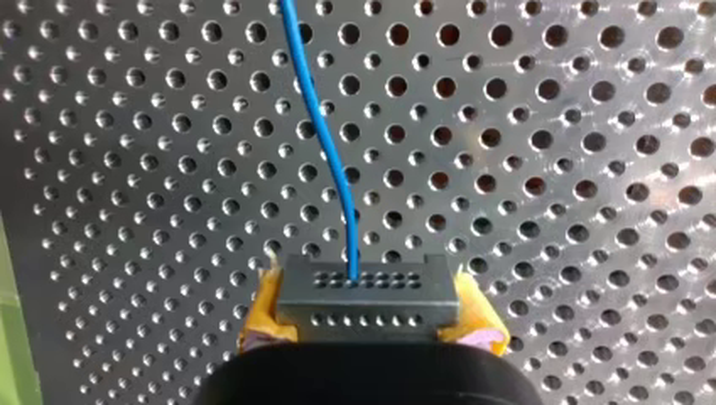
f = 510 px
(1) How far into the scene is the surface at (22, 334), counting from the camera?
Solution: 31.1 cm
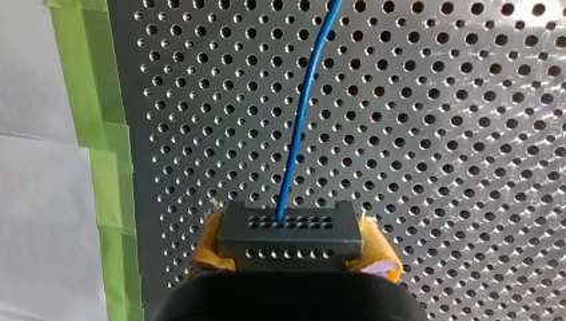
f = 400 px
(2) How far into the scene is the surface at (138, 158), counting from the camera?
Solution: 36.5 cm
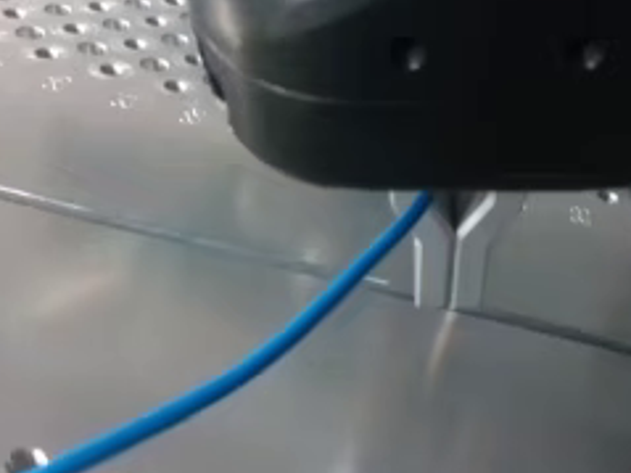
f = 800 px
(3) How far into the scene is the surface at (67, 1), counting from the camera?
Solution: 28.8 cm
